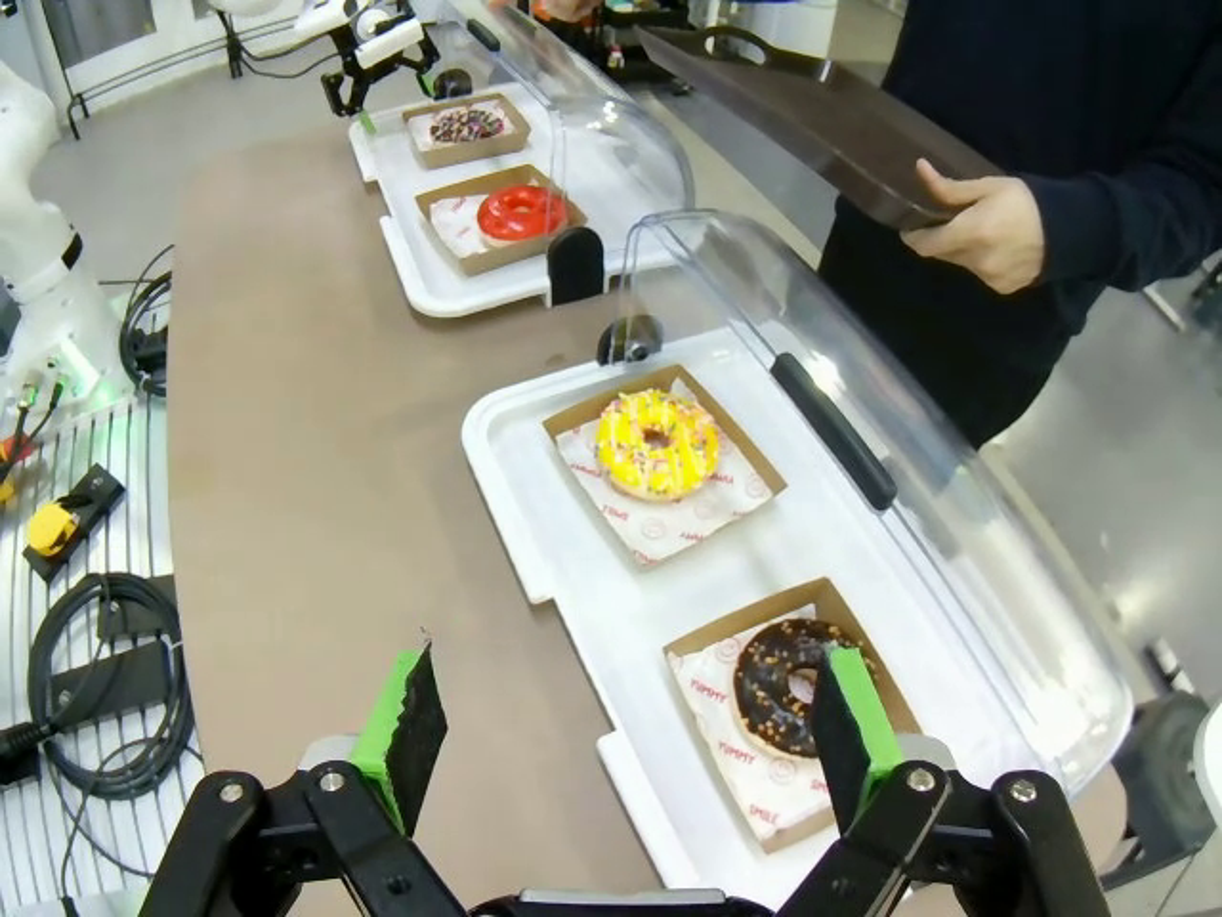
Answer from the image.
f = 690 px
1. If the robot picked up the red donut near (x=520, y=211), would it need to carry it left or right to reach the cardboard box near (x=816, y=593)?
Right
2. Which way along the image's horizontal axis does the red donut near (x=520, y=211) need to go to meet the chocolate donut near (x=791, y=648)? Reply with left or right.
Right
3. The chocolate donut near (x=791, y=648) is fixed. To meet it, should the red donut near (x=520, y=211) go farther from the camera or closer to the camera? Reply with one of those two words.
Closer
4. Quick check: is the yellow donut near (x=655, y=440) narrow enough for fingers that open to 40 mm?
Nope
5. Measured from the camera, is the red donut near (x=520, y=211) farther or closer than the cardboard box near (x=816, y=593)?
Farther
